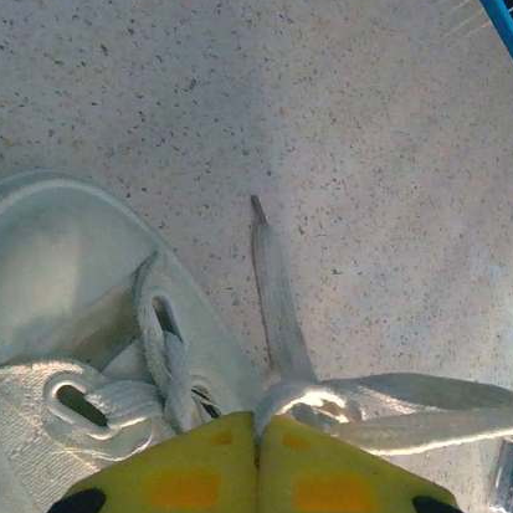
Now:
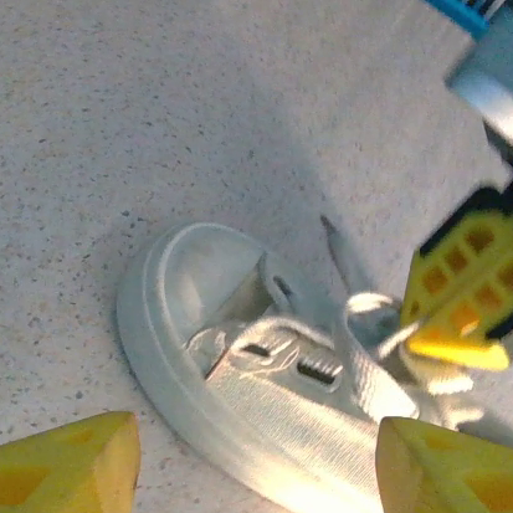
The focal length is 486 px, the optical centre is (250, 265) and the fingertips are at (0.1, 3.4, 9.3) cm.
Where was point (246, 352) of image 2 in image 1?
[73, 413]
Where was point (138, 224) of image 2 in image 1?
out of view
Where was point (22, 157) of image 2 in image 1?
out of view
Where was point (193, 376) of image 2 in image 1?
out of view
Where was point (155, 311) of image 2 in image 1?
out of view
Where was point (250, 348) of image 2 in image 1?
[80, 408]
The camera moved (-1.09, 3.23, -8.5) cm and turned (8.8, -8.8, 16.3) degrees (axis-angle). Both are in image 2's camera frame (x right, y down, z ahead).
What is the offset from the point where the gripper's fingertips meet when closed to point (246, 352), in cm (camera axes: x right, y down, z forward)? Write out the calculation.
Same point in image 1: (73, 413)
Lens distortion: small
Corrected for the turn = (73, 413) rotated by (-8.8, 8.8, -16.3) degrees = (204, 527)
Disparity in y = 527 - 352 = 175 px
Pixels from centre = 527 - 265 = 262 px
Depth = (focal length * move down - pixels from centre * move ahead) / disparity = (486 * 3.23 - 262 * (-8.5)) / 175 = (1569.78 - (-2227)) / 175 = 3796.78 / 175 = 21.7 cm
Right of the camera = (x - centre x) * depth / focal length = (246 - 250) * 21.7 / 486 = -0.2 cm
Down from the camera = (y - centre y) * depth / focal length = (352 - 265) * 21.7 / 486 = 3.9 cm
Offset = (right, down, depth) - fingertips = (-0.2, 3.9, 21.7) - (0.1, 3.4, 9.3) = (-0.3, 0.5, 12.4) cm
If I closed now, would that point be between the fingertips? no
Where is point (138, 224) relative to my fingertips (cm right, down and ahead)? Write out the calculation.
Same point in image 1: out of view, so can't triangulate
Depth ~ 28.9 cm
Right of the camera = (x - centre x) * depth / focal length = (138 - 250) * 28.9 / 486 = -6.7 cm
Down from the camera = (y - centre y) * depth / focal length = (224 - 265) * 28.9 / 486 = -2.4 cm
Offset = (right, down, depth) - fingertips = (-6.7, -2.4, 28.9) - (0.1, 3.4, 9.3) = (-6.8, -5.8, 19.6) cm
If I closed now, would that point be between the fingertips? no
